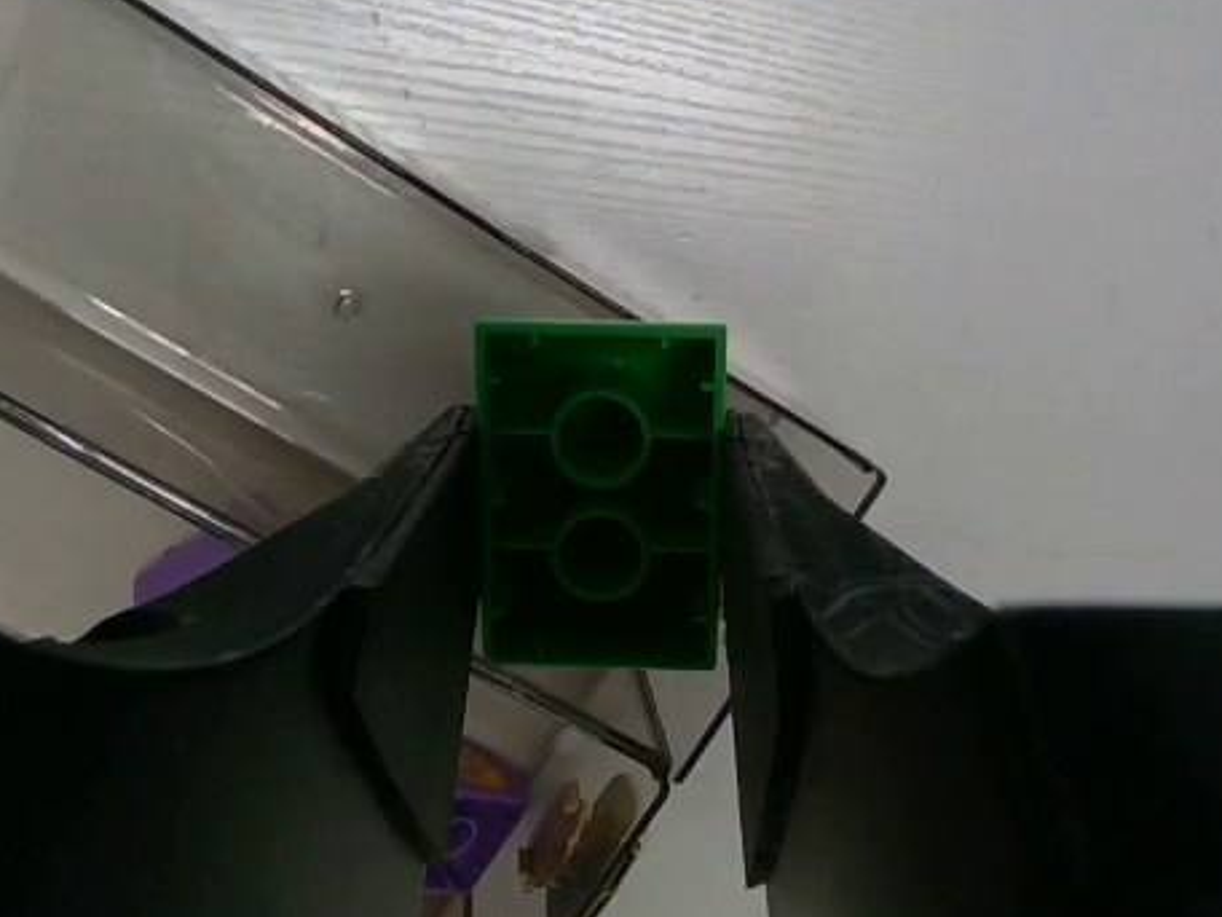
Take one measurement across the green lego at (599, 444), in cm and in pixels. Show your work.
Actual size ≈ 4.6 cm
Endpoints: (594, 665), (602, 322)
Size in pixels = √((602 − 594)² + (665 − 322)²) = 343 px
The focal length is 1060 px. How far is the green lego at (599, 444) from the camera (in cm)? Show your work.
Depth = focal length × actual size ÷ size in pixels = 1060 × 4.6 ÷ 343 = 14.2 cm
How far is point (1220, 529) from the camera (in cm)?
30.5
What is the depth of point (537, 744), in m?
0.28
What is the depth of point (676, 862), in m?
0.30
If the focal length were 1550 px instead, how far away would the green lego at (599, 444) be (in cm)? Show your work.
Depth = focal length × actual size ÷ size in pixels = 1550 × 4.6 ÷ 343 = 20.8 cm
